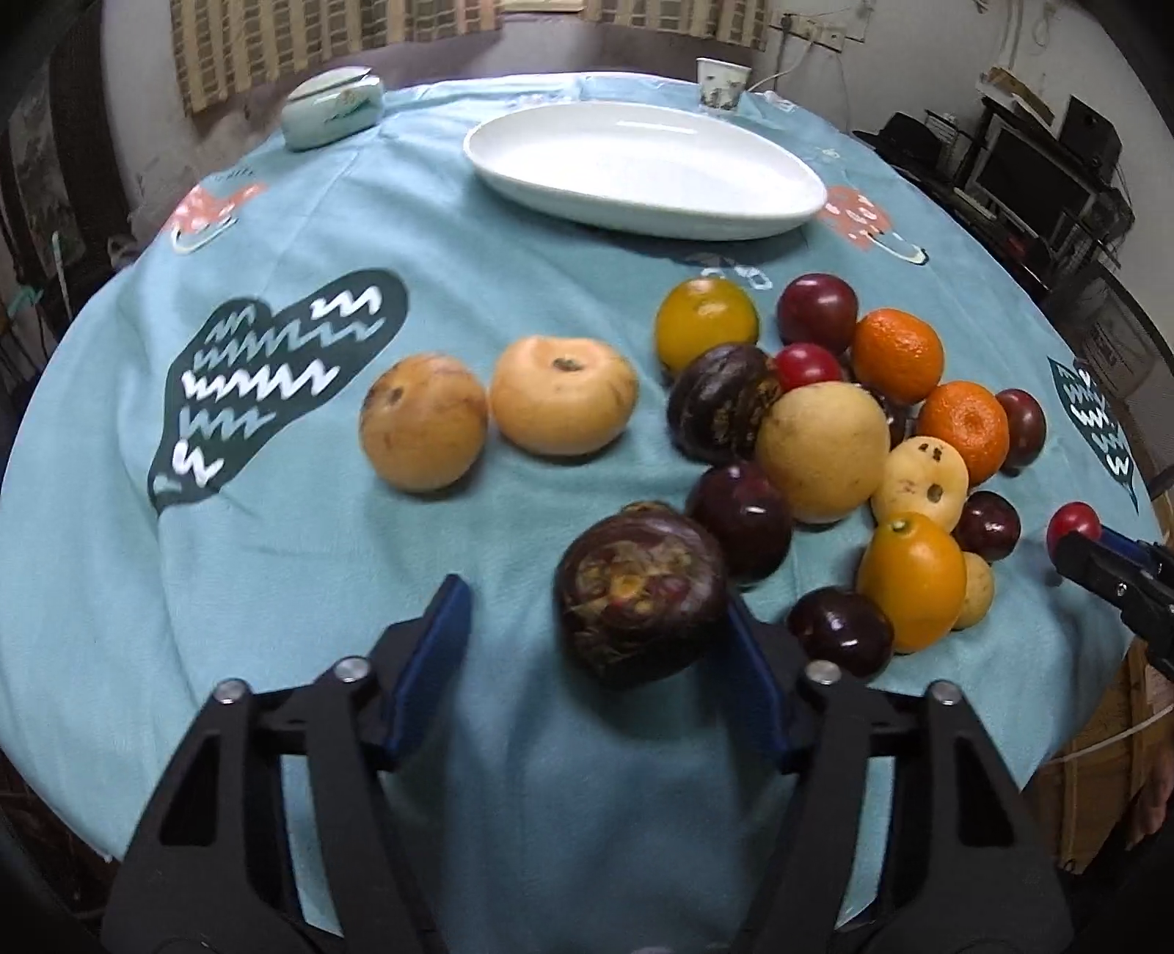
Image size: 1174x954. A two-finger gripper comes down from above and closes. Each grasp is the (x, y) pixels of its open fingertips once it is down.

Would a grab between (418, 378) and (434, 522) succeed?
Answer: Yes

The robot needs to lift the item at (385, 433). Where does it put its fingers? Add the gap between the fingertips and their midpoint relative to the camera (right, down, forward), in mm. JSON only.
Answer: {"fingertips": [[485, 357], [517, 491]], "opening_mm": 57, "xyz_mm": [-28, -16, 144]}

